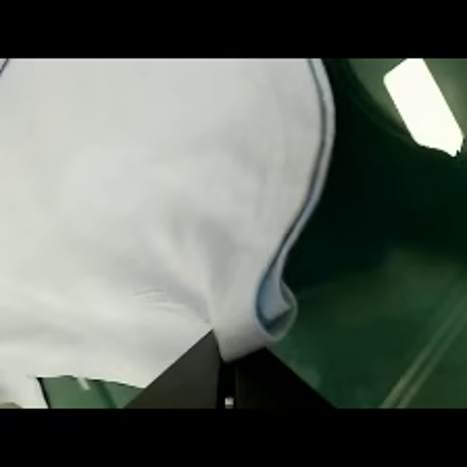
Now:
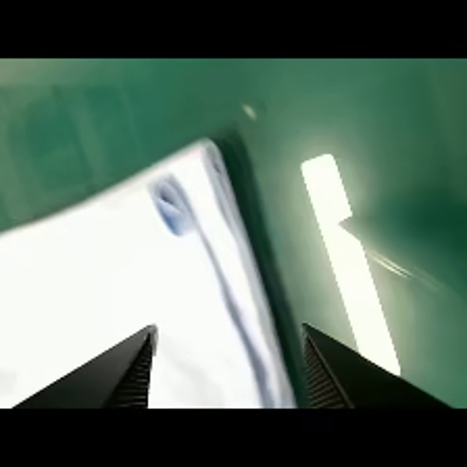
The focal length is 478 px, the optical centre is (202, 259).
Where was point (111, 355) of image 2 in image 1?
on the gripper
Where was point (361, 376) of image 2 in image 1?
on the gripper
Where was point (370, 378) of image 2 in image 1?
on the gripper
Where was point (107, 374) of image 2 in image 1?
on the gripper
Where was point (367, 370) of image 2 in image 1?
on the gripper
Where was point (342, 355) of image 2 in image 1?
on the gripper
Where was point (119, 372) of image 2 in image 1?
on the gripper
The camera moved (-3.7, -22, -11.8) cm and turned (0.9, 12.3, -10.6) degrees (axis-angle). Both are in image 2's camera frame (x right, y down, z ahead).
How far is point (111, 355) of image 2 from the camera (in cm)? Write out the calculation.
In image 1: it moves with the camera, so can't triangulate
Depth ≈ 13.9 cm
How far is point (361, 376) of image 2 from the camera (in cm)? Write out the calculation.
In image 1: it moves with the camera, so can't triangulate
Depth ≈ 12.1 cm
